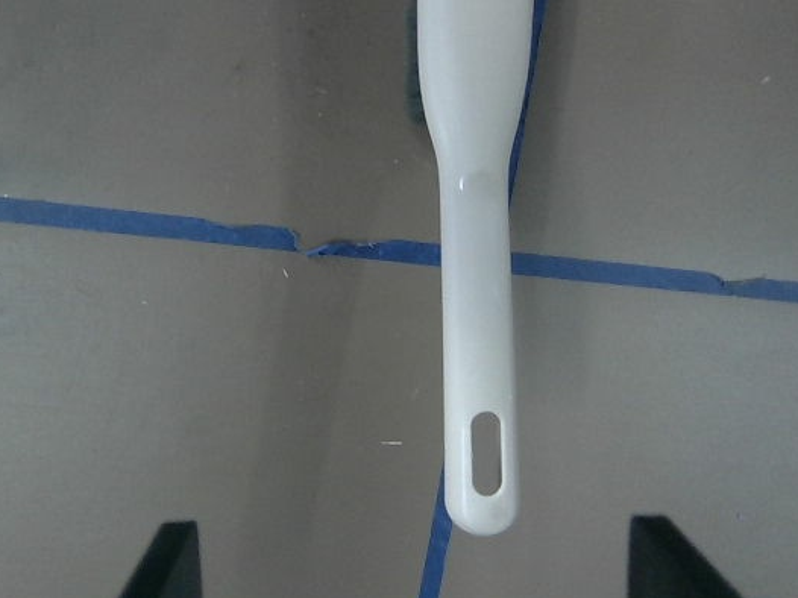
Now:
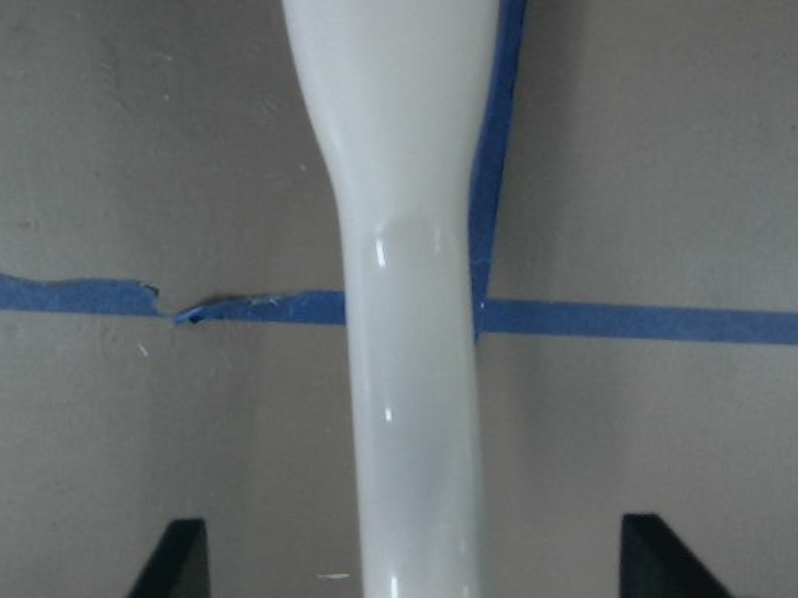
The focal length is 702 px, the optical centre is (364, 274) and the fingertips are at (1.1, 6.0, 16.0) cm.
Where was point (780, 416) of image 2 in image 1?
[689, 343]
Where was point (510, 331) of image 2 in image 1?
[518, 273]
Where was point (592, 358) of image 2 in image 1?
[568, 295]
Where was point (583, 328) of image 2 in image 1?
[563, 274]
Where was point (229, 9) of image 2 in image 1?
[362, 66]
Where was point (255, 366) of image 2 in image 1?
[355, 288]
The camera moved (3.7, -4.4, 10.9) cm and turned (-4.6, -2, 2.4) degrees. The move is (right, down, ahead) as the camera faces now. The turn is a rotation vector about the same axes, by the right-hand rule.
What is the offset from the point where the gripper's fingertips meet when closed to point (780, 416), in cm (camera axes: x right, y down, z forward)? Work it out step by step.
Match in image 1: (689, 343)
Lens distortion: small
Corrected for the turn = (689, 343) rotated by (4.6, 2, -2.4) degrees = (719, 273)
Parallax in y = 273 - 416 = -143 px
Pixels from centre = 273 - 274 = -1 px
Depth = (focal length * move down - pixels from centre * move ahead) / parallax = (702 * (-4.4) - (-1) * 10.9) / (-143) = (-3088.8 - (-10.9)) / (-143) = -3077.9 / (-143) = 21.5 cm
Right of the camera = (x - centre x) * depth / focal length = (780 - 364) * 21.5 / 702 = 12.7 cm
Down from the camera = (y - centre y) * depth / focal length = (416 - 274) * 21.5 / 702 = 4.3 cm
From the fingertips = (right, down, depth) - fingertips = (12.7, 4.3, 21.5) - (1.1, 6.0, 16.0) = (11.6, -1.7, 5.5) cm
Between the fingers? no
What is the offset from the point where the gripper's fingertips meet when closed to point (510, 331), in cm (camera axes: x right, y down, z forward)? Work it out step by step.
Match in image 1: (518, 273)
Lens distortion: small
Corrected for the turn = (518, 273) rotated by (4.6, 2, -2.4) degrees = (543, 209)
Parallax in y = 209 - 331 = -122 px
Pixels from centre = 209 - 274 = -65 px
Depth = (focal length * move down - pixels from centre * move ahead) / parallax = (702 * (-4.4) - (-65) * 10.9) / (-122) = (-3088.8 - (-708.5)) / (-122) = -2380.3 / (-122) = 19.5 cm
Right of the camera = (x - centre x) * depth / focal length = (510 - 364) * 19.5 / 702 = 4.1 cm
Down from the camera = (y - centre y) * depth / focal length = (331 - 274) * 19.5 / 702 = 1.6 cm
From the fingertips = (right, down, depth) - fingertips = (4.1, 1.6, 19.5) - (1.1, 6.0, 16.0) = (3.0, -4.4, 3.5) cm
Between the fingers? no
